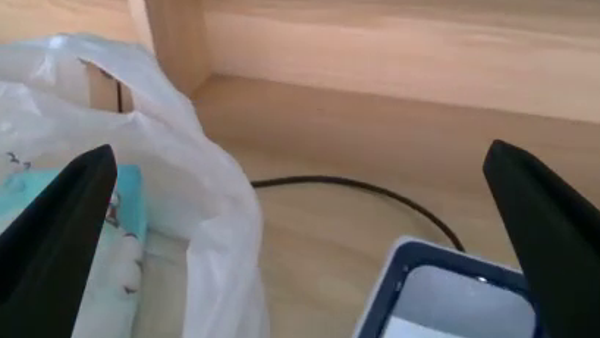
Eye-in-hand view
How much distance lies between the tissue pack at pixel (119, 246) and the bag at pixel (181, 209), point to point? 62 millimeters
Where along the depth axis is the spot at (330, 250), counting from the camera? 369 millimeters
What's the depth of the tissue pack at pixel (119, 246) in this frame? 313 millimeters
